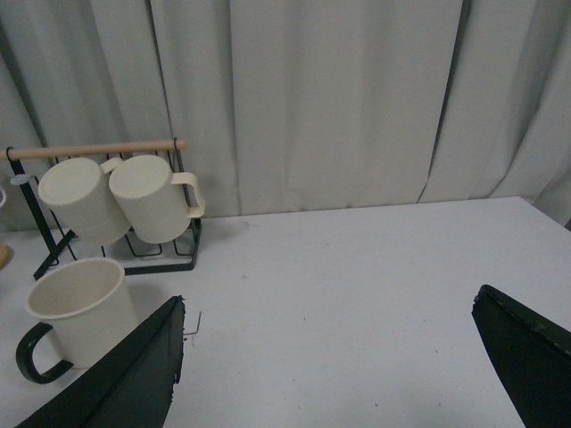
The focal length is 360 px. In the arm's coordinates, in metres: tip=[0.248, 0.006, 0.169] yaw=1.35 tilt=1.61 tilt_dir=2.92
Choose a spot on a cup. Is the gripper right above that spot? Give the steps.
Cup: pixel (94, 330)
Going straight down, the gripper lands: below the image
Offset right in the image: about -0.204 m
Offset up in the image: about 0.178 m
Image right, in the arm's axes = (cos(yaw), sin(yaw)) = (cos(1.35), sin(1.35)) = (0.219, 0.976)
Image up, in the arm's axes = (-sin(yaw), cos(yaw)) = (-0.976, 0.219)
Move = offset right * image right + offset up * image up = -0.204 * (0.219, 0.976) + 0.178 * (-0.976, 0.219) = (-0.218, -0.160) m
Target = tip + move = (0.248, 0.006) + (-0.218, -0.160) = (0.030, -0.154) m
Length of the move = sqrt((-0.218)^2 + (-0.160)^2) = 0.270 m
Lined up (within 0.02 m)? 0.270 >= 0.02, so no
